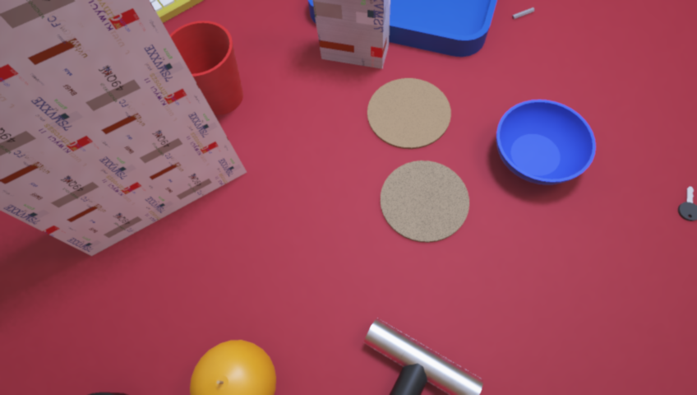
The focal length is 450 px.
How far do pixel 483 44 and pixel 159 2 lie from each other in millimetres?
451

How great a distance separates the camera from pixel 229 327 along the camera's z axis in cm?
45.2

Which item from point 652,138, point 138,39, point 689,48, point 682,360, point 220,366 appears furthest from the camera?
point 689,48

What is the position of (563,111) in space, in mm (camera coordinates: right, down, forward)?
(240, -96, 498)

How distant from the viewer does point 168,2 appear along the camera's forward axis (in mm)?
622

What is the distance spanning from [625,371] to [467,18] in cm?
45.3

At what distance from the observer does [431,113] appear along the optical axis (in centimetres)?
53.9

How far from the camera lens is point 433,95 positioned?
0.550 m

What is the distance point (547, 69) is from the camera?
562 mm

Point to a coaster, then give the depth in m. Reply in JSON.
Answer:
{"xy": [408, 113], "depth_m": 0.541}

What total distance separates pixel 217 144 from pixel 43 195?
0.156m

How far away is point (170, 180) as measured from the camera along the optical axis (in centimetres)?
46.0

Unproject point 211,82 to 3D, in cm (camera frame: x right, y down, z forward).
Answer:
(-15.1, -12.7, 49.3)

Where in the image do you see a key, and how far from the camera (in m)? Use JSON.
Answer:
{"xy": [688, 207], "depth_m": 0.474}

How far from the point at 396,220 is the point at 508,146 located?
0.515ft

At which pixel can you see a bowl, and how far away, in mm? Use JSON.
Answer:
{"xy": [545, 141], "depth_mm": 515}

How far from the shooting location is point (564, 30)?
586mm

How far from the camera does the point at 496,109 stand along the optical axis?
1.778 ft

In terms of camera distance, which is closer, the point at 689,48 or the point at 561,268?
the point at 561,268

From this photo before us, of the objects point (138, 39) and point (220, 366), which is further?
point (220, 366)
